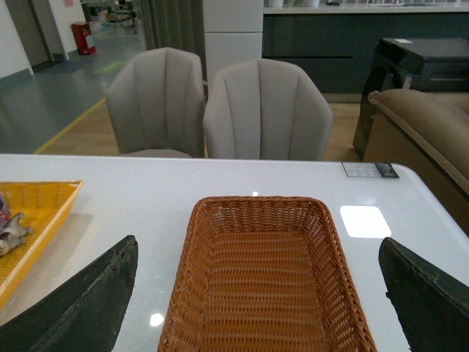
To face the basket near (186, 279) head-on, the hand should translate 0.076 m to the left and 0.259 m down.
